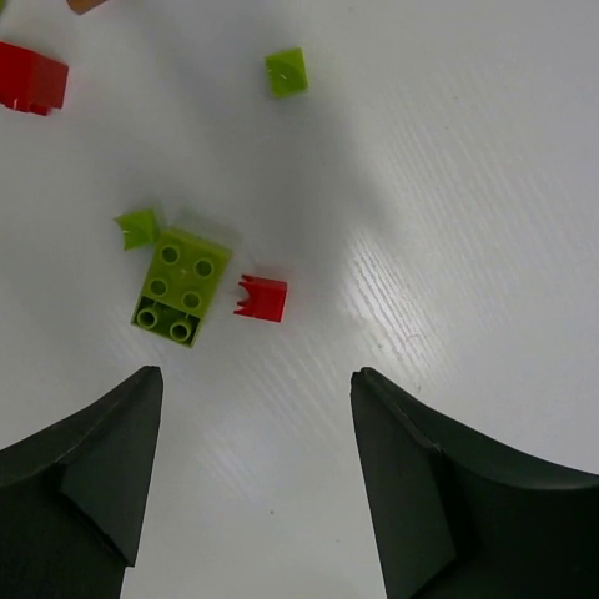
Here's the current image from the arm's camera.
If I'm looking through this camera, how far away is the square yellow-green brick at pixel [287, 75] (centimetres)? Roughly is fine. 21 centimetres.
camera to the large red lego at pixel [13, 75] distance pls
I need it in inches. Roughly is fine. 8 inches.
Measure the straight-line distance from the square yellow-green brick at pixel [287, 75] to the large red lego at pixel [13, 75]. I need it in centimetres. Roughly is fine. 11 centimetres.
